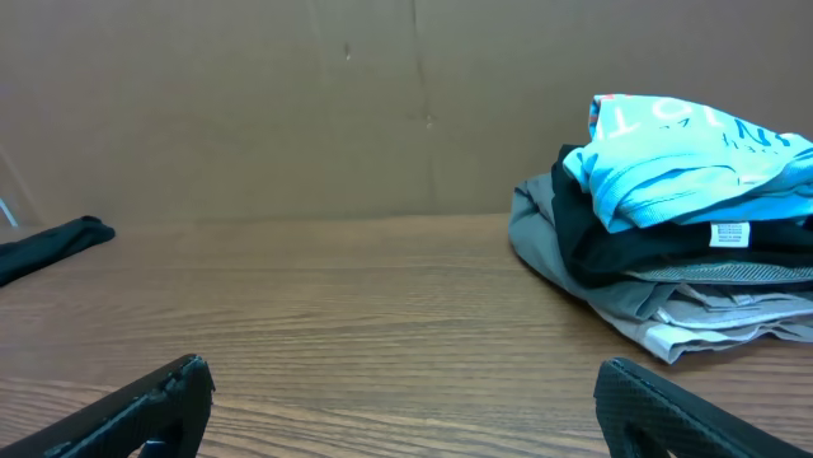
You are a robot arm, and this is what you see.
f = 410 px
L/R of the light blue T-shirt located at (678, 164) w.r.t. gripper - Right.
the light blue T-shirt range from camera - 12.6 inches.
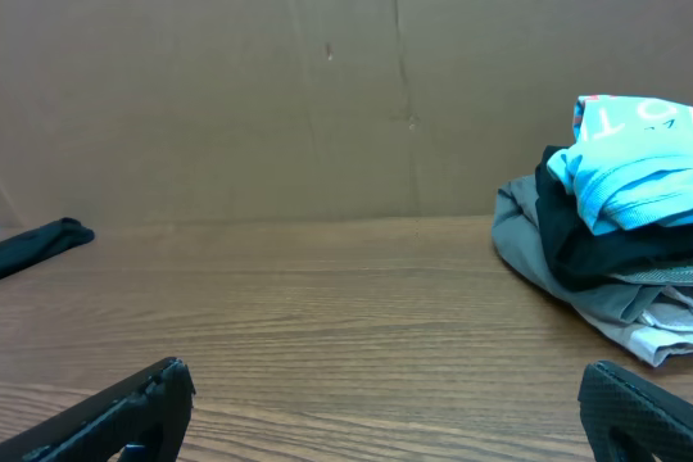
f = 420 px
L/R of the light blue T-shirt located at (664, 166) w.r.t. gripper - Right.
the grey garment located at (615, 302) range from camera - 12.9 inches.
